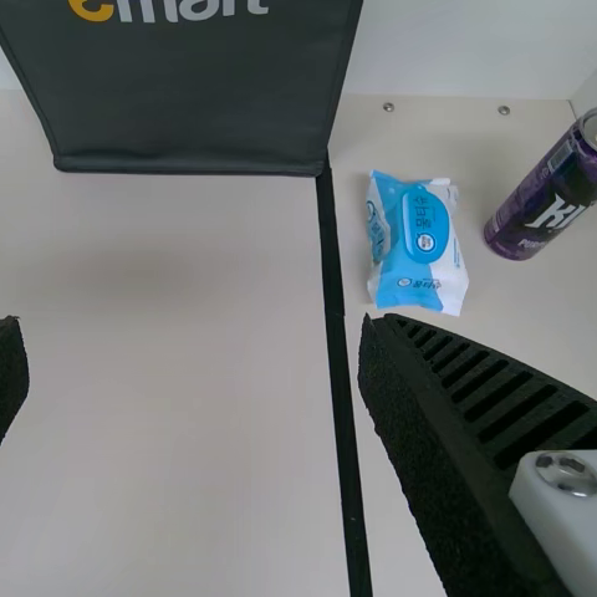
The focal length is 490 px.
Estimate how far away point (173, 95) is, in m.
0.442
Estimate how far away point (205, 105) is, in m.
0.454
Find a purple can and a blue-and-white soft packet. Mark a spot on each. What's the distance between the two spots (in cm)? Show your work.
Purple can: pixel (550, 200), depth: about 41.5 cm
Blue-and-white soft packet: pixel (416, 243), depth: about 43.8 cm
Difference across the image: about 11.3 cm
Depth difference = 43.8 - 41.5 = 2.3 cm
Straight-line distance = sqrt(difference across the image^2 + depth difference^2) = sqrt(11.3^2 + 2.3^2) = 11.5 cm
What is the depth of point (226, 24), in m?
0.376
